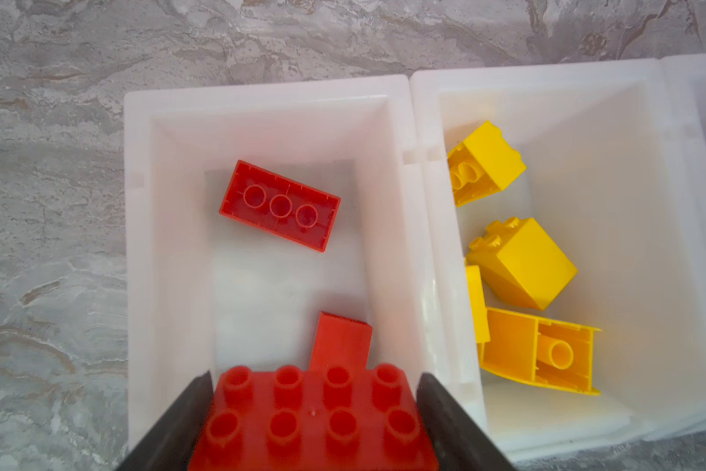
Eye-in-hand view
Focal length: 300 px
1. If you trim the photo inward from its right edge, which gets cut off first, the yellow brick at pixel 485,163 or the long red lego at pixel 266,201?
The yellow brick
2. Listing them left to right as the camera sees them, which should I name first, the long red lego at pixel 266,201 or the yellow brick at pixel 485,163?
The long red lego
